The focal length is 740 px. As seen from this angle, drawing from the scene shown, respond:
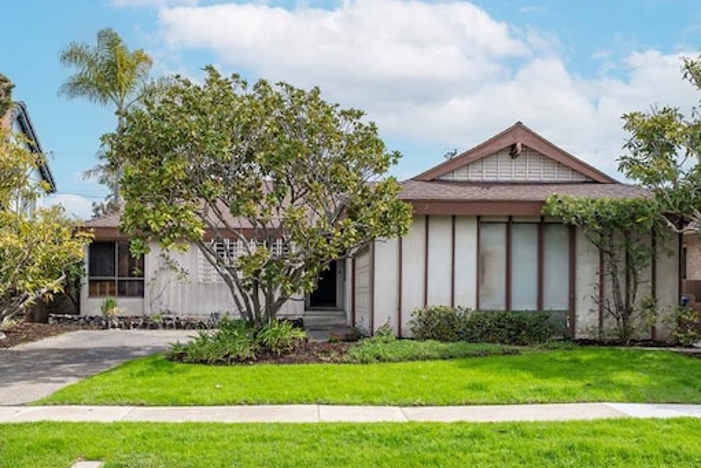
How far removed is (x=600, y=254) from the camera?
1548 centimetres

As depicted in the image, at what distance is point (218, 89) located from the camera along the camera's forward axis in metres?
12.6

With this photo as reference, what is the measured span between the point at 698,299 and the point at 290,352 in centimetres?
1261

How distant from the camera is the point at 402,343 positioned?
1324 centimetres

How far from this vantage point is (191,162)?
500 inches

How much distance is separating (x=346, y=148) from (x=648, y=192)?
7658 millimetres

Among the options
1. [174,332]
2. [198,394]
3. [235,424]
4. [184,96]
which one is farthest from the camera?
[174,332]

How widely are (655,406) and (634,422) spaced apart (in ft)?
4.11

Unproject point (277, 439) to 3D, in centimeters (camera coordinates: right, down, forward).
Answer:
(-70, 197, 708)

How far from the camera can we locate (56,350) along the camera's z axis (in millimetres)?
14689

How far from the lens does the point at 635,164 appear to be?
13.3 m

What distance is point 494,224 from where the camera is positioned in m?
15.6

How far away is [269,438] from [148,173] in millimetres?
6565

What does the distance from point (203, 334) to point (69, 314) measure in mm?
10354

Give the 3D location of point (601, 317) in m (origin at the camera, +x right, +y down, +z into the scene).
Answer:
(5.15, 1.72, 15.39)

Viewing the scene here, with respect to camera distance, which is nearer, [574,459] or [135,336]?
[574,459]

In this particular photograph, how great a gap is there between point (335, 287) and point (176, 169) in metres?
14.5

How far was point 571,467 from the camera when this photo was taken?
637 cm

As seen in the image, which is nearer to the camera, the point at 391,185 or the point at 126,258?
the point at 391,185

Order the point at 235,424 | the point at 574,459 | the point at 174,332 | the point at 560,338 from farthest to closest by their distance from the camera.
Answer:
1. the point at 174,332
2. the point at 560,338
3. the point at 235,424
4. the point at 574,459

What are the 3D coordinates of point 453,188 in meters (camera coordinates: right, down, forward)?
(2.25, -0.99, 16.32)

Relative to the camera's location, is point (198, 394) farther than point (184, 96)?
No

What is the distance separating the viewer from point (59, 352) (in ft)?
47.4
